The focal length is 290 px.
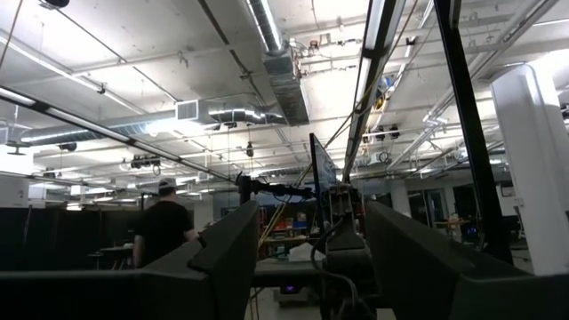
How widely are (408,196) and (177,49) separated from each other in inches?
155.55

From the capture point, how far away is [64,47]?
263.2 cm

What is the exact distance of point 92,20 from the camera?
2.376 metres

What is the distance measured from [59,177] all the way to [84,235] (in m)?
1.454

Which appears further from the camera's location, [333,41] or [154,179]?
[154,179]

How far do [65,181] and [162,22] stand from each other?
147.53 inches

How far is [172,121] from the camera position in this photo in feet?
11.129

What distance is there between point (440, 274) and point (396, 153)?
5.240m

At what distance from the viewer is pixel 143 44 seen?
266.1cm

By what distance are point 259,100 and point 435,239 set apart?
12.391 ft

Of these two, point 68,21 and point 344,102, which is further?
point 344,102

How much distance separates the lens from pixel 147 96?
3.453m

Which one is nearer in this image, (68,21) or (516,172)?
(68,21)

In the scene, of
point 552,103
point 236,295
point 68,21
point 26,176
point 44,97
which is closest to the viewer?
point 236,295

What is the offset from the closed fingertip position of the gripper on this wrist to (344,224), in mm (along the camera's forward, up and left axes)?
(310, -71, -74)

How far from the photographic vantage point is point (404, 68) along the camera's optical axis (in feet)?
10.353

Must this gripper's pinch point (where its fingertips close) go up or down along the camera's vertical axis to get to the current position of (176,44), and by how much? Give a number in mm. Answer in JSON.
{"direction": "up", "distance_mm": 1144}

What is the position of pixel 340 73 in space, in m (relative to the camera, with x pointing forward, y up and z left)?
(3.221, 1.004, -0.593)

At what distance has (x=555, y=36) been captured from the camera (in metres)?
2.810

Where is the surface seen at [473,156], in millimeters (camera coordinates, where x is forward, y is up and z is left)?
(700, 17, -457)

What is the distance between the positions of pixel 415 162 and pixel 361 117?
1995 millimetres

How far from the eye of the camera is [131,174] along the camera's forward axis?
494.2 cm

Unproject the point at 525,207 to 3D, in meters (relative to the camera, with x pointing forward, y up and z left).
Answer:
(2.905, -0.456, -2.438)

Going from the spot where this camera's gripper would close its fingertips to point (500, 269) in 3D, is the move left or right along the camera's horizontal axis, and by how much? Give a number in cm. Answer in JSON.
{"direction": "right", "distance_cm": 3.3}

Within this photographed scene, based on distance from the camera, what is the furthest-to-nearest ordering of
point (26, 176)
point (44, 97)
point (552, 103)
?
point (26, 176), point (44, 97), point (552, 103)

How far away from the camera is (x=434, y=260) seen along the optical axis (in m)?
0.064

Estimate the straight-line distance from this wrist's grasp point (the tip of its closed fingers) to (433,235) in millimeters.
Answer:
44
